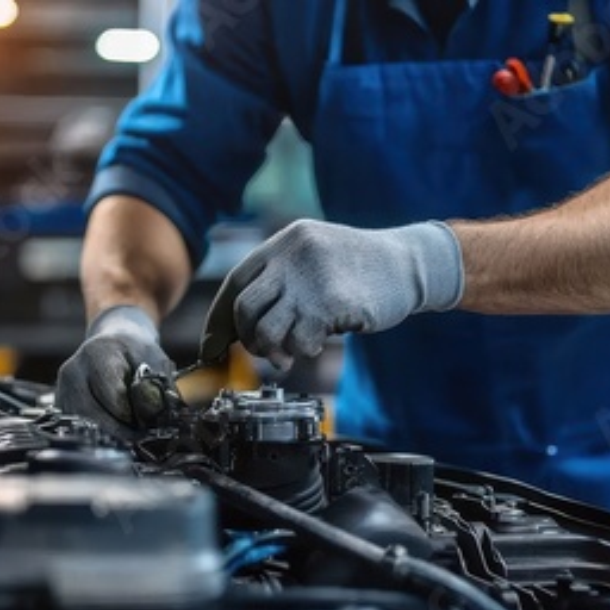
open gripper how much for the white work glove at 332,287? 0.09 m
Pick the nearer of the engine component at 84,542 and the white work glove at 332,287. the engine component
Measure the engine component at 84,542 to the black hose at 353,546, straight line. 0.26 m
